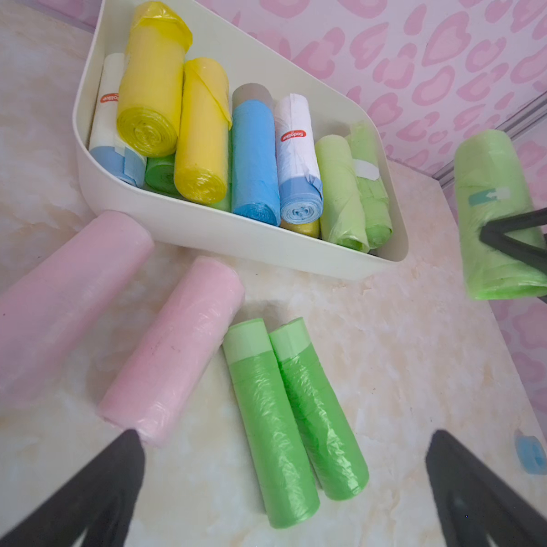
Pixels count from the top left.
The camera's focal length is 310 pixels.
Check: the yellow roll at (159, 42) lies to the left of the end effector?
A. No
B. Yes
B
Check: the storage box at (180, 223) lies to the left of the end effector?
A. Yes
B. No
A
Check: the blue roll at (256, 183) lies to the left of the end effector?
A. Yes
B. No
A
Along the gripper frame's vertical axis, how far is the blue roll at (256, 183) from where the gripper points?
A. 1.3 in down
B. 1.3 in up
B
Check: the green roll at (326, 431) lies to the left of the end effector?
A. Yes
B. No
B
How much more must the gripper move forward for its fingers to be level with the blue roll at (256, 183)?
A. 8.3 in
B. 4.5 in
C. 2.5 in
A
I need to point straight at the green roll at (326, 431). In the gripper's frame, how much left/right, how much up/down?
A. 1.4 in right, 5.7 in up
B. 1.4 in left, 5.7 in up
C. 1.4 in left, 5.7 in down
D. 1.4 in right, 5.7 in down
D
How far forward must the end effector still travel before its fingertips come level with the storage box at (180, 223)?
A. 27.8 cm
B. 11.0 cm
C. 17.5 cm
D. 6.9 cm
C
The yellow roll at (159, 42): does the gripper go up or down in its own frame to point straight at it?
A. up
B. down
A
